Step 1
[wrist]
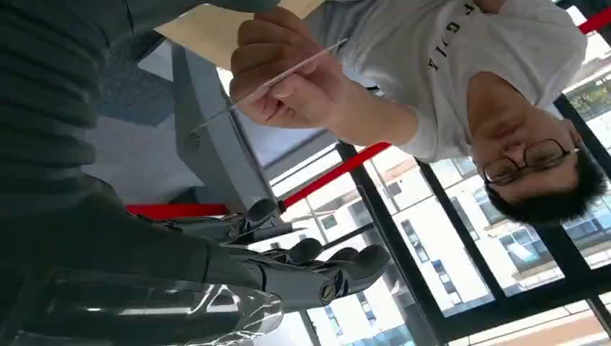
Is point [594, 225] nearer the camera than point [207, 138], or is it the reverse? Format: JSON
{"estimate": "point [207, 138]"}
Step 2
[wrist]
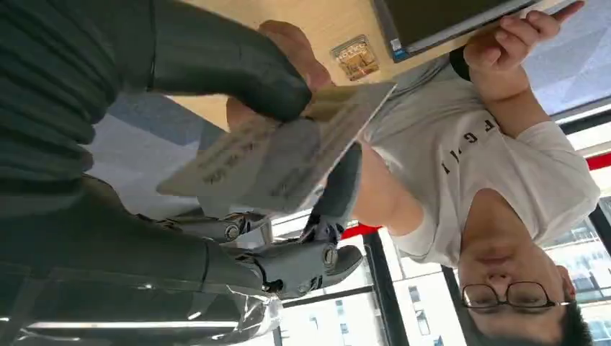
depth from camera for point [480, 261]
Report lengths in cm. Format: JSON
{"estimate_cm": 57}
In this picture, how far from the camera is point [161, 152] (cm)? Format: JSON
{"estimate_cm": 213}
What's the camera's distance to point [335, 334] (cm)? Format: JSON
{"estimate_cm": 348}
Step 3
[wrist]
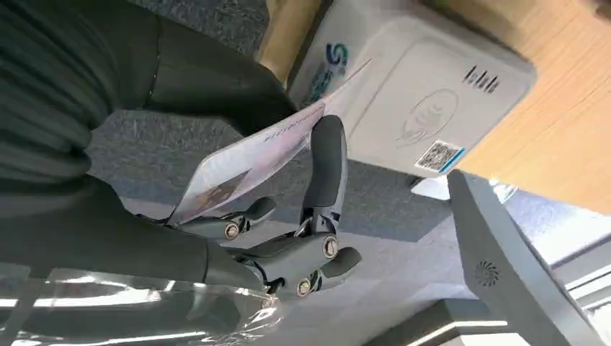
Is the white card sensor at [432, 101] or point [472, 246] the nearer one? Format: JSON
{"estimate": "white card sensor at [432, 101]"}
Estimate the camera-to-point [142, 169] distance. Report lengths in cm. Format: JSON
{"estimate_cm": 117}
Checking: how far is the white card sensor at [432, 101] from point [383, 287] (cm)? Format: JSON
{"estimate_cm": 252}
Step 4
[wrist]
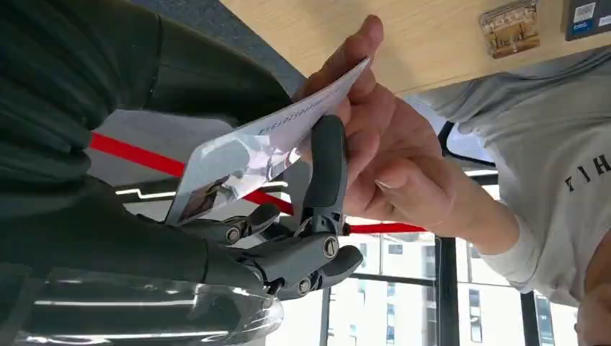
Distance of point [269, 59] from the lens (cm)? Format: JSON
{"estimate_cm": 168}
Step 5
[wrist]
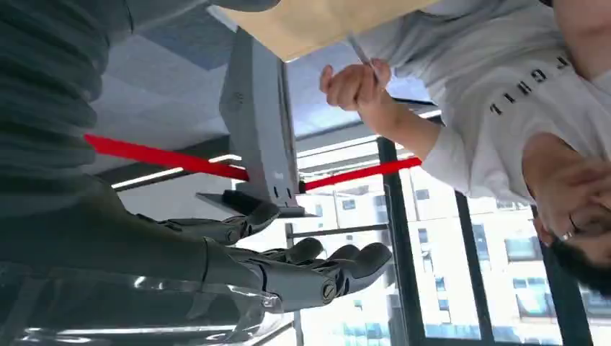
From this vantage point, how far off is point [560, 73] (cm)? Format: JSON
{"estimate_cm": 61}
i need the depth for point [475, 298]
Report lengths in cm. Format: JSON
{"estimate_cm": 301}
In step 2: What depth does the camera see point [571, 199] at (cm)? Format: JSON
{"estimate_cm": 59}
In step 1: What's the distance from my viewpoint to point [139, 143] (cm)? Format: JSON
{"estimate_cm": 210}
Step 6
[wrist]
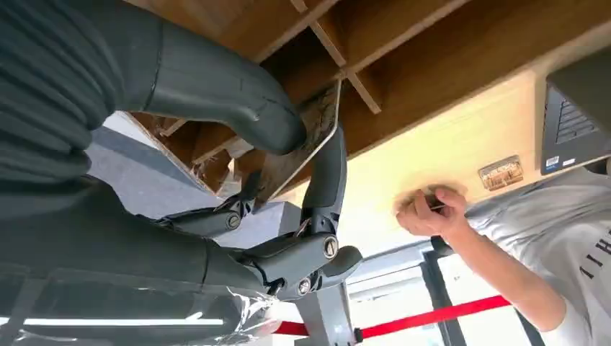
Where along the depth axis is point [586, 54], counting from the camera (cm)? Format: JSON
{"estimate_cm": 30}
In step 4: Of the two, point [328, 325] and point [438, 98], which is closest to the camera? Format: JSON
{"estimate": "point [438, 98]"}
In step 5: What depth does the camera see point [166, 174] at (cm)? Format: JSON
{"estimate_cm": 359}
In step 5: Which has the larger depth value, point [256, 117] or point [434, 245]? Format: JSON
{"estimate": "point [434, 245]"}
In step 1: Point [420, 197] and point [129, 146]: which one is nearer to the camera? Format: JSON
{"estimate": "point [129, 146]"}
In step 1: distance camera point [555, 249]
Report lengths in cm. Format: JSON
{"estimate_cm": 280}
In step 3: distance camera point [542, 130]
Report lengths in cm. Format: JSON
{"estimate_cm": 24}
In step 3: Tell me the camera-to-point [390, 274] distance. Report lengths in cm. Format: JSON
{"estimate_cm": 229}
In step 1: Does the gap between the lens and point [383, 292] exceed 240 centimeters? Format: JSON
{"estimate": true}
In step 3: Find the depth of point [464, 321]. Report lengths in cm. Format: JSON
{"estimate_cm": 285}
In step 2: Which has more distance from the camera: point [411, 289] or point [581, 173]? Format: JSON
{"estimate": "point [411, 289]"}
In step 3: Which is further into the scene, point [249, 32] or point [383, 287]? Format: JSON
{"estimate": "point [383, 287]"}
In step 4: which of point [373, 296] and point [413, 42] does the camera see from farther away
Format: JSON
{"estimate": "point [373, 296]"}
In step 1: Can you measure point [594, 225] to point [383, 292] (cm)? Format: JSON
{"estimate_cm": 202}
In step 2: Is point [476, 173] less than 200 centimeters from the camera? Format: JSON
{"estimate": true}
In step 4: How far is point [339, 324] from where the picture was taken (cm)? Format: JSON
{"estimate_cm": 368}
